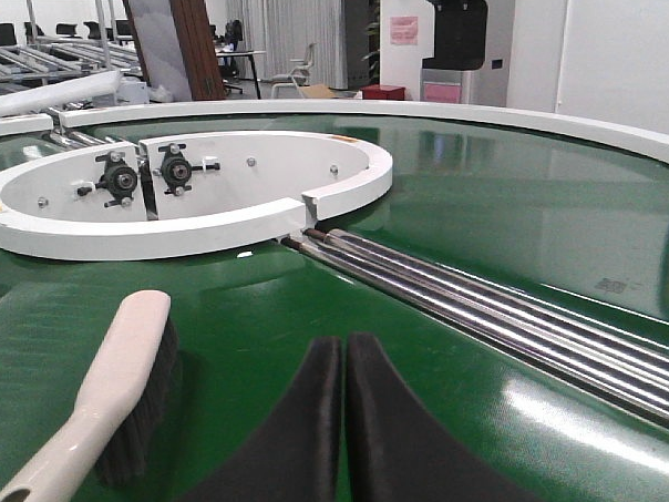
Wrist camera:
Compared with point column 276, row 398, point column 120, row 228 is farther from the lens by 22.5 centimetres.
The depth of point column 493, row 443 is 35.1 centimetres.
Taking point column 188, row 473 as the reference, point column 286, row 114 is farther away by 134.8 centimetres.
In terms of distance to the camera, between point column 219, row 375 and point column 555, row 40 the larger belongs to point column 555, row 40.
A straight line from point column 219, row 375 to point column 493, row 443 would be 20.6 centimetres long.
